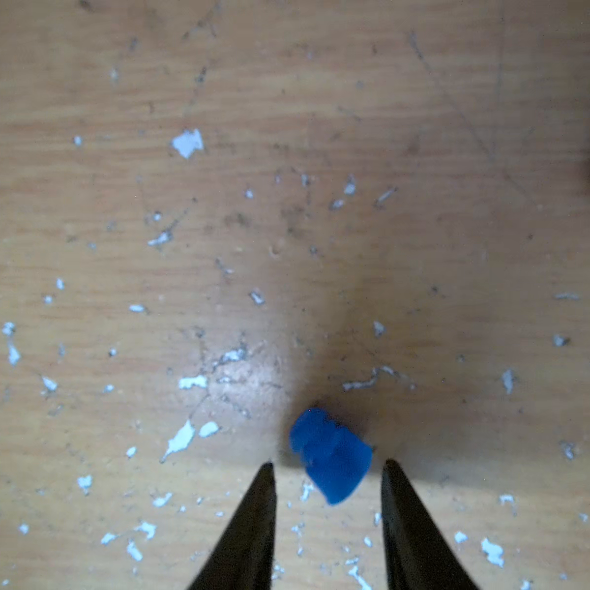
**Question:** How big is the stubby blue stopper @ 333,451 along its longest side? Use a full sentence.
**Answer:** Measured end to end, the stubby blue stopper @ 333,451 is approximately 0.9 inches.

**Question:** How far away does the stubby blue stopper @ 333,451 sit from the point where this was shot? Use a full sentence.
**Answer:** The range from the camera to the stubby blue stopper @ 333,451 is 3.5 inches.

